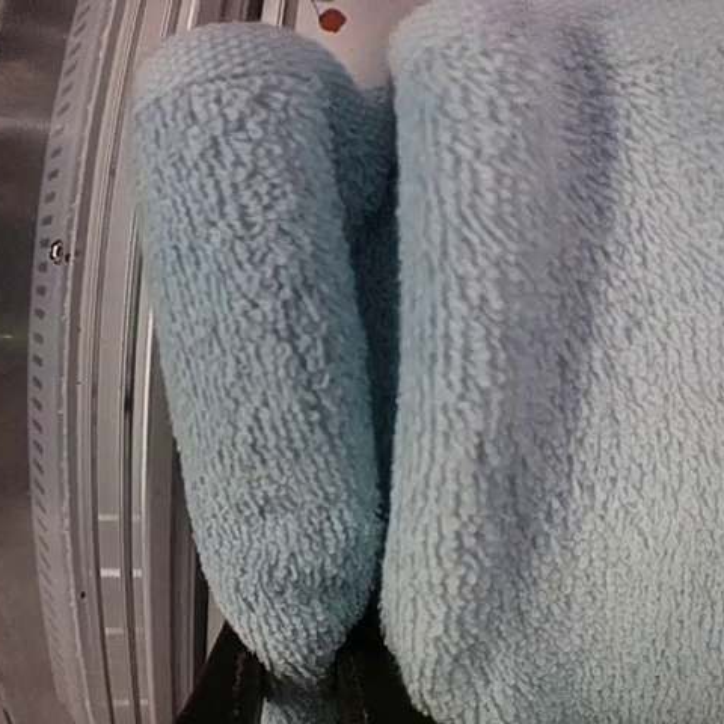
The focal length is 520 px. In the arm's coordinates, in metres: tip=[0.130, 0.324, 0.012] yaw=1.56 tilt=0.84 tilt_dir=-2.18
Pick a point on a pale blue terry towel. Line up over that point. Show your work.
Pale blue terry towel: at (264, 159)
Spot straight below the gripper: (330, 605)
Error right in the picture ≈ 0.021 m (measured parallel to the ground, though from here the point appears left of the landing spot)
Error up in the picture ≈ 0.076 m
Picture right, in the arm's axes = (cos(yaw), sin(yaw)) = (cos(1.56), sin(1.56)) = (0.011, 1.000)
Picture up, in the arm's axes = (-sin(yaw), cos(yaw)) = (-1.000, 0.011)
Move = error right × picture right + error up × picture up = 0.021 × (0.011, 1.000) + 0.076 × (-1.000, 0.011) = (-0.076, 0.022) m
Goal = tip + move = (0.130, 0.324) + (-0.076, 0.022) = (0.054, 0.346) m
Length of the move = √((-0.076)² + 0.022²) = 0.079 m
Already lined up (within 0.02 m)? 0.079 ≥ 0.02, so no
